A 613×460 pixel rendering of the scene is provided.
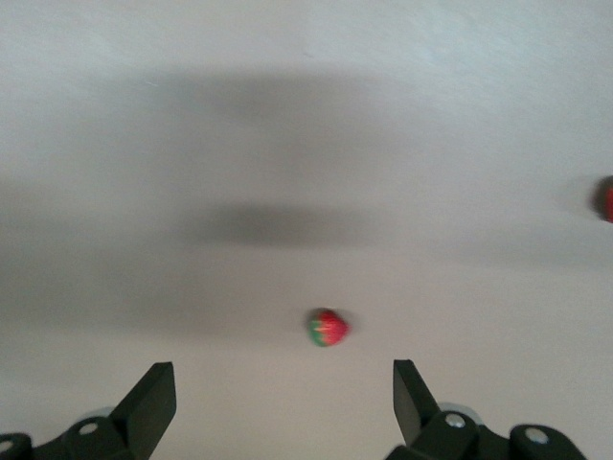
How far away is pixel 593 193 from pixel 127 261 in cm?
41.4

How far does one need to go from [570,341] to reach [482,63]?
26.0cm

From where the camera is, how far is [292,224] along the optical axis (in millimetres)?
329

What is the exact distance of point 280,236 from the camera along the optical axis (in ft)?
1.100

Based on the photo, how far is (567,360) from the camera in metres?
0.344

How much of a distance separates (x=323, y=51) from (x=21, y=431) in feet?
1.951

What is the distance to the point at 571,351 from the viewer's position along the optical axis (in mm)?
340

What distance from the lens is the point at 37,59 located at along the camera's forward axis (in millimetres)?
301

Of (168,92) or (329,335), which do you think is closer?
(168,92)

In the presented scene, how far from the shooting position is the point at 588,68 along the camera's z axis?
25.4 centimetres

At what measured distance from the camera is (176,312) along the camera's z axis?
1.266 ft

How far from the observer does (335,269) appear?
34.1 cm

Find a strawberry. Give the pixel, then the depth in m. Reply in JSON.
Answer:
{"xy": [327, 327], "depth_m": 0.343}

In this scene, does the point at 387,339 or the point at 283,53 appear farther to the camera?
the point at 387,339

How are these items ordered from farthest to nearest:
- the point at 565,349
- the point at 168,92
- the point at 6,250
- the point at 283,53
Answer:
the point at 6,250, the point at 565,349, the point at 168,92, the point at 283,53

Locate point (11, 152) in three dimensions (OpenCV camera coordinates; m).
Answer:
(-0.273, -0.072, 0.338)

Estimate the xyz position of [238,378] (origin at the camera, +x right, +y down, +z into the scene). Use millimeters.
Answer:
(-79, 163, 410)

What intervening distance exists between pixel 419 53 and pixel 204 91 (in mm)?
165
